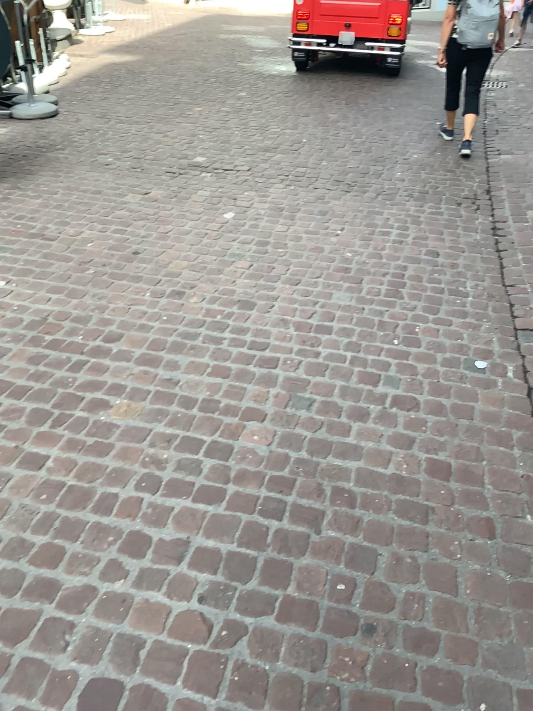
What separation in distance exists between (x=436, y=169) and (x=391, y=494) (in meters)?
3.56

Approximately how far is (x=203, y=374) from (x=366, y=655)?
1286 millimetres

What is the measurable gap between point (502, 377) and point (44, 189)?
346cm

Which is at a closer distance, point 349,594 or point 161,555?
point 349,594

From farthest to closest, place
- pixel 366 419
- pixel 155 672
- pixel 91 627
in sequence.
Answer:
pixel 366 419, pixel 91 627, pixel 155 672

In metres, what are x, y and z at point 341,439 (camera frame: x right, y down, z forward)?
(0.27, 0.33, 2.11)

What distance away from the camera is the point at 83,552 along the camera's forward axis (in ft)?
5.56

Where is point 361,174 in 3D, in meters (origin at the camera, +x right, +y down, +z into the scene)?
(0.74, -1.34, 4.57)

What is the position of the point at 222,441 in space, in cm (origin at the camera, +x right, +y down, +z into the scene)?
(-15, 33, 210)

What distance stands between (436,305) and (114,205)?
7.60ft

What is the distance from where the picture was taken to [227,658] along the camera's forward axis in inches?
56.5

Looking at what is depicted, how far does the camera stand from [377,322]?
2771 mm

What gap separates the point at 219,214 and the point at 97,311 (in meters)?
1.36

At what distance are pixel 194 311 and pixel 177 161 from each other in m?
2.43

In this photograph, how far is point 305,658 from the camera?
1435mm

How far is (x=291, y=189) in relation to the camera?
4.30 meters

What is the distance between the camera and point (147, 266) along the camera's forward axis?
3.26 metres

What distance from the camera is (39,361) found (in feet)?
8.25

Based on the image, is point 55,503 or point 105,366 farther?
point 105,366

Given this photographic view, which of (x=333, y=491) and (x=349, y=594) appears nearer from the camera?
(x=349, y=594)

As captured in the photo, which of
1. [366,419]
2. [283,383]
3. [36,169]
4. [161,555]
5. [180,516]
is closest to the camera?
[161,555]

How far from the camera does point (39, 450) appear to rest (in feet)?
6.76

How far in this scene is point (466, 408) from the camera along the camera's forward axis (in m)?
2.24
